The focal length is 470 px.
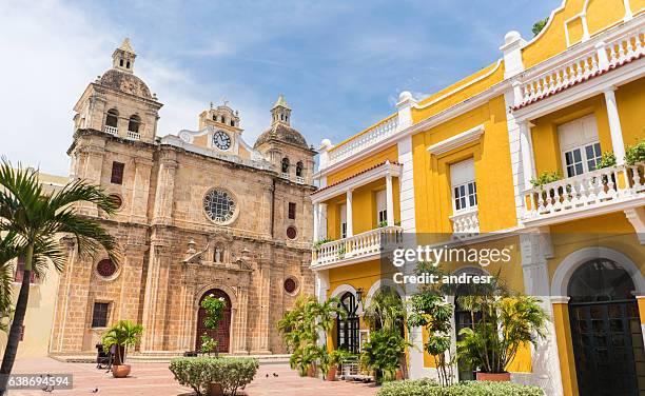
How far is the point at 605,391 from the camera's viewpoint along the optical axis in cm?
916

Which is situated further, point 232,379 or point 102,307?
point 102,307

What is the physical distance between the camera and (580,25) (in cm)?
1102

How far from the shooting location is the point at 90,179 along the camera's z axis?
24953 mm

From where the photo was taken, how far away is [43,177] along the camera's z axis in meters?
29.0

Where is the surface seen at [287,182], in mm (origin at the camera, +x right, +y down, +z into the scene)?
(-2479, -1073, 33094)

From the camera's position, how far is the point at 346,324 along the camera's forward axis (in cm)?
1603

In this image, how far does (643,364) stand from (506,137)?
562 centimetres

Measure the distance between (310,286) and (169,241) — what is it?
10.5 metres

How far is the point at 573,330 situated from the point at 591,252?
5.56ft

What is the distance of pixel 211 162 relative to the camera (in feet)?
96.3

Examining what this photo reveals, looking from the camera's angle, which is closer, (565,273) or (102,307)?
(565,273)

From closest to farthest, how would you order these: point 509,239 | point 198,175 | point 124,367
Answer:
point 509,239 < point 124,367 < point 198,175

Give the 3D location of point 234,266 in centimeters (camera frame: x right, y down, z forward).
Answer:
(-527, 414, 2823)

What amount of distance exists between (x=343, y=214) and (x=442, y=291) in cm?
600

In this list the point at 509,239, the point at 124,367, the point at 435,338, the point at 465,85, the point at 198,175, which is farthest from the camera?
the point at 198,175

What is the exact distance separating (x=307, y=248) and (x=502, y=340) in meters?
22.8

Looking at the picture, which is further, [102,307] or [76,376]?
[102,307]

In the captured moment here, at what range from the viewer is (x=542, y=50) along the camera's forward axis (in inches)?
454

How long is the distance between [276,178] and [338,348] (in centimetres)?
1802

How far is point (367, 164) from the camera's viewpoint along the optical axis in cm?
1620

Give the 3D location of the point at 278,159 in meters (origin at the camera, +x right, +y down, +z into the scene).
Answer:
(-3.13, -2.75, 33.75)

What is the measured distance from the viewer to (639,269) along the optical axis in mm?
8820
